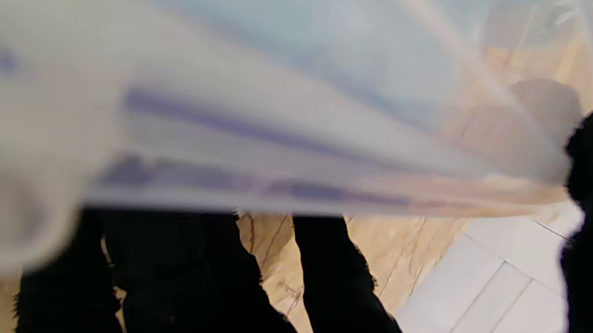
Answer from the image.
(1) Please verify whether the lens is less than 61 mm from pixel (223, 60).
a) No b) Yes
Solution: a)
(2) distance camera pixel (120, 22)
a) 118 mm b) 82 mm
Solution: b)
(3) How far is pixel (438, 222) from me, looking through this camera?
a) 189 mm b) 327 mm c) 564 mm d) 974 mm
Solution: b)
